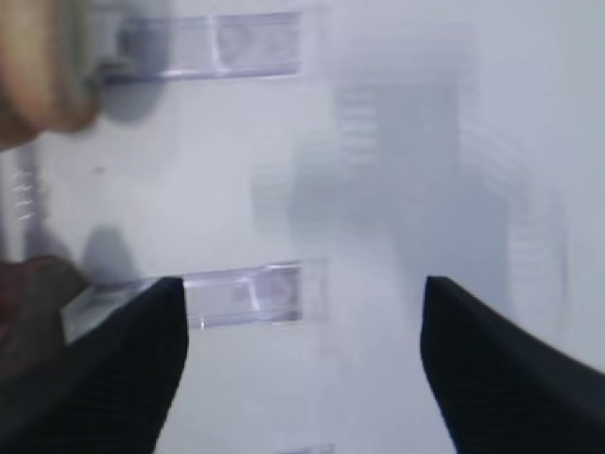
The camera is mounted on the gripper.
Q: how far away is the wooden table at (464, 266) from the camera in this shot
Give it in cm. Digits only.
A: wooden table not found
